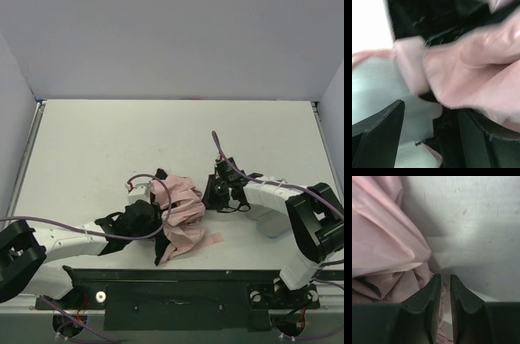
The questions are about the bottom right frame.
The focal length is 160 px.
[request] Is the fabric near column 358, row 237 positioned less than 5 centimetres from the arm's fingertips?
[reply] no
